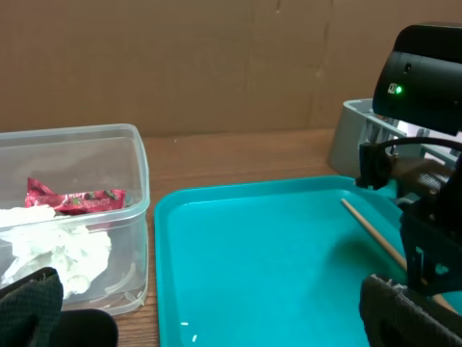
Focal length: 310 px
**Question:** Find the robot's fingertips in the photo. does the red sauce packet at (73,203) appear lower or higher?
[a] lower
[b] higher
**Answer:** [b]

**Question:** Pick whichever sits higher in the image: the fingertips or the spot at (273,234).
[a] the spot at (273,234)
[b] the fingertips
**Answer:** [a]

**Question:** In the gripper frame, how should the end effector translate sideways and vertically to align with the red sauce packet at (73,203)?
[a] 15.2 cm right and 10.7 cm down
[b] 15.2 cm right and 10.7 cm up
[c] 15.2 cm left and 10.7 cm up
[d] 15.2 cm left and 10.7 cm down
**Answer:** [d]

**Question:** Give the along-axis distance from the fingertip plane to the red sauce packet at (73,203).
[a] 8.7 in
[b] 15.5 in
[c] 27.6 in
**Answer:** [a]

